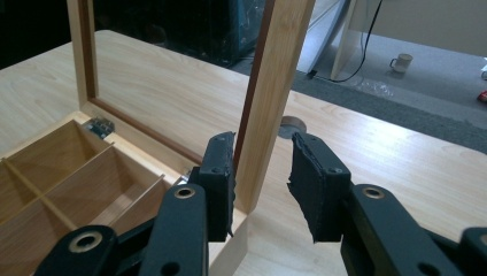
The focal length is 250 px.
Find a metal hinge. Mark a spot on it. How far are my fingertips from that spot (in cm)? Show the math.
Where the fingertips would meet: at (262, 152), depth ≈ 11.2 cm
Metal hinge: at (99, 125), depth ≈ 25.9 cm
Forward = object depth − fingertip depth = 25.9 − 11.2 = 14.7 cm
Right of the fingertips ≈ -15.8 cm
Down from the fingertips ≈ -1.9 cm
Total distance = √(forward² + right² + down²) = √(14.7² + (-15.8)² + (-1.9)²) = 21.7 cm
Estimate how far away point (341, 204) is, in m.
0.073
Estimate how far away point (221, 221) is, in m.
0.078
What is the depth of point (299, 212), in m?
0.267
